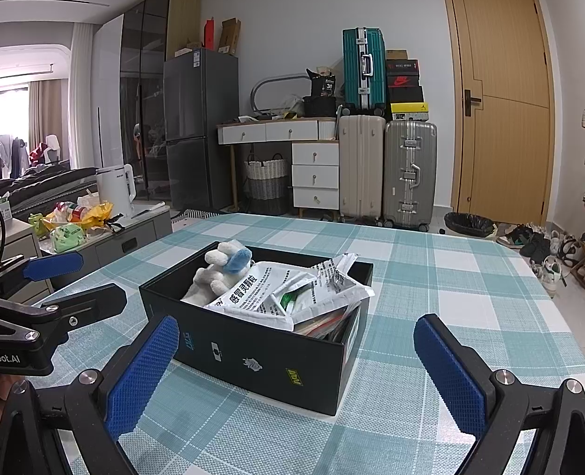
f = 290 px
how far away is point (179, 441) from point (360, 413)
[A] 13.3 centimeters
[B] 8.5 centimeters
A
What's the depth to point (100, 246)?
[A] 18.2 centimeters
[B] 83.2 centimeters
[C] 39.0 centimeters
B
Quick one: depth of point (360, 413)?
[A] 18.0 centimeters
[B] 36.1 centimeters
A
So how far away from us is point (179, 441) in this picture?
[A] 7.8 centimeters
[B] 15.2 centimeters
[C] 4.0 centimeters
B
